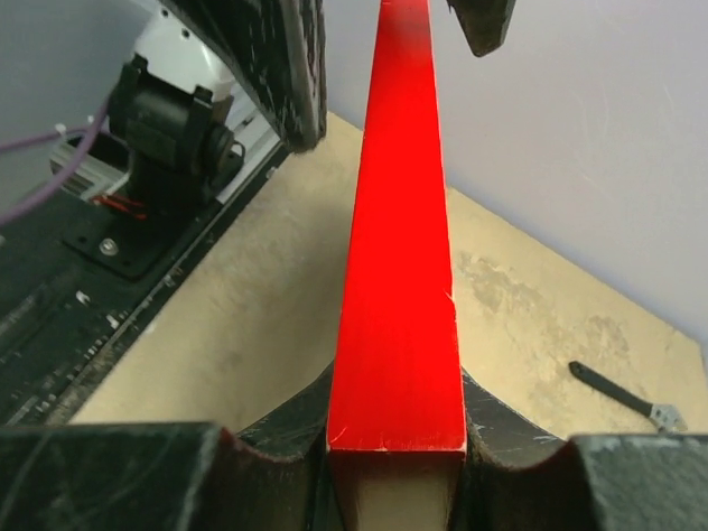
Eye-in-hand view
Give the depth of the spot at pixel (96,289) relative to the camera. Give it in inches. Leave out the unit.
16.6

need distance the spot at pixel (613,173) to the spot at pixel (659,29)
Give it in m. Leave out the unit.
0.182

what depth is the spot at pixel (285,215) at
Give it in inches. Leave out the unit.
21.5

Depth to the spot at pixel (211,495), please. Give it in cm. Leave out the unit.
3.2

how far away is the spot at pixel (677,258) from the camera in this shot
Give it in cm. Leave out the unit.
66.7

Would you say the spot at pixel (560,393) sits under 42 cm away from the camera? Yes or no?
no

